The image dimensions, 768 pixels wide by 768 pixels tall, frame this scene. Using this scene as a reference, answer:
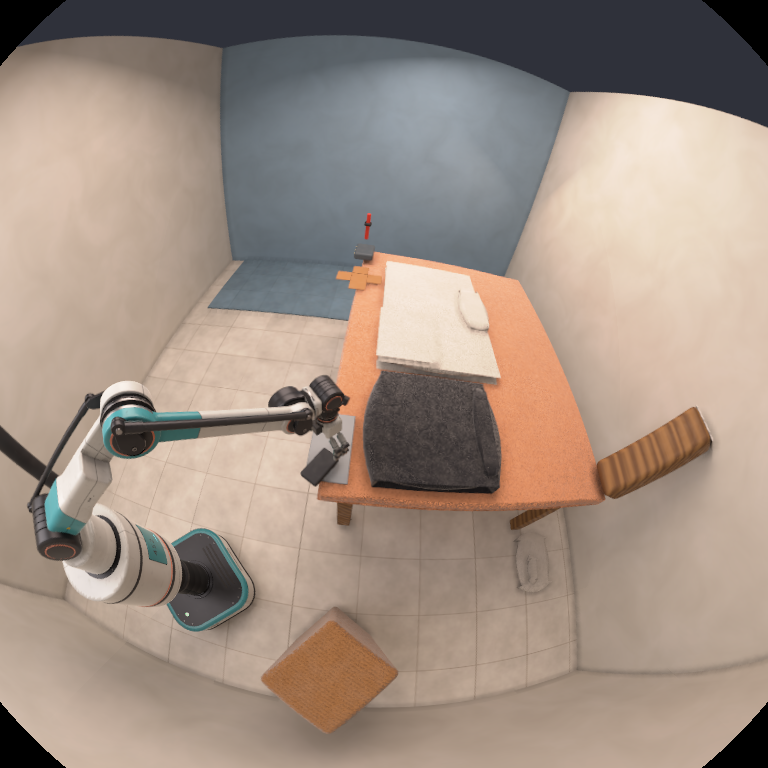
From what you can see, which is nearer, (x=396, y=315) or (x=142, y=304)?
(x=396, y=315)

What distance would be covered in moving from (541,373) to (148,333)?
2.80 meters

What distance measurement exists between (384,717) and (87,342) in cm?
262.4

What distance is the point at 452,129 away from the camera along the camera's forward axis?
1991mm

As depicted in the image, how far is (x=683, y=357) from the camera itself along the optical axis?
0.93 m

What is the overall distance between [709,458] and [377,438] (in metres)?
1.46

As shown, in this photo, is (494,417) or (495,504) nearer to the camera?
(495,504)

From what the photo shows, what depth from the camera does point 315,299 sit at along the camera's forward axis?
2749 mm

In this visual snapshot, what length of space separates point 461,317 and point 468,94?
221.0cm

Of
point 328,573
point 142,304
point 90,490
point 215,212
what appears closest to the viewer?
point 90,490

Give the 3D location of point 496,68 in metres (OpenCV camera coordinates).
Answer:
(0.982, -2.753, 1.435)

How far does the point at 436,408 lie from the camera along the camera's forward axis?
45.10 inches

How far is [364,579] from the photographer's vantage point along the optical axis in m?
1.35

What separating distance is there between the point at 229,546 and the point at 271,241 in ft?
9.92

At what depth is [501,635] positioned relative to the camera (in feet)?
3.86

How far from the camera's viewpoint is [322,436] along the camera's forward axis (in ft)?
3.50

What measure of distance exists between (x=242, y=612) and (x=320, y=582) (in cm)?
46.7

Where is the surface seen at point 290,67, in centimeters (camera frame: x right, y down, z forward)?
(-83.1, -281.3, 150.0)

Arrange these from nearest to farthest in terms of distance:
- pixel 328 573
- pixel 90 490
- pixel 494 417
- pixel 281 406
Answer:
pixel 90 490
pixel 281 406
pixel 494 417
pixel 328 573

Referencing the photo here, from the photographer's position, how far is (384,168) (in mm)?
2350

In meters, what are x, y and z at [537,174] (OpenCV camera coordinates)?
(1.523, -2.078, 2.200)

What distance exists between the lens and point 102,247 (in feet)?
3.80

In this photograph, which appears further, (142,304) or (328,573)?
(142,304)
